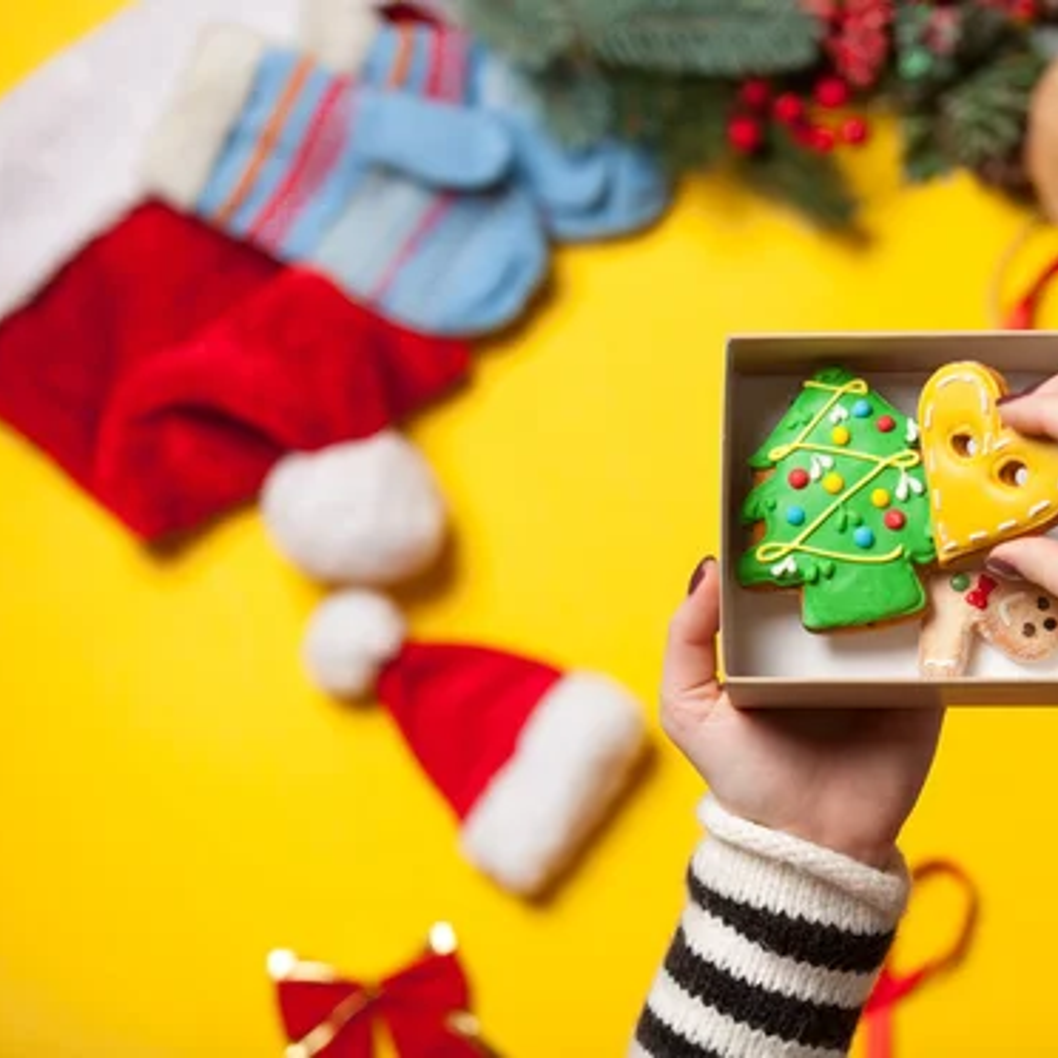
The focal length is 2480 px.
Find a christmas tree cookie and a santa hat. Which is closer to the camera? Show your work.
Christmas tree cookie: at (840, 507), depth ≈ 96.2 cm
Santa hat: at (490, 735), depth ≈ 135.9 cm
Comparison: 96.2 < 135.9
Answer: christmas tree cookie
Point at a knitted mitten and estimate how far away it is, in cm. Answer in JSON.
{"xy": [354, 186], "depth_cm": 141.9}
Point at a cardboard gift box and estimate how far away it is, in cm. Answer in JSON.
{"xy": [888, 647], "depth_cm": 97.6}
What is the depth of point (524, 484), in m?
1.409
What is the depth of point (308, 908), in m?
1.372
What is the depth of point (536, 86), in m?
1.410
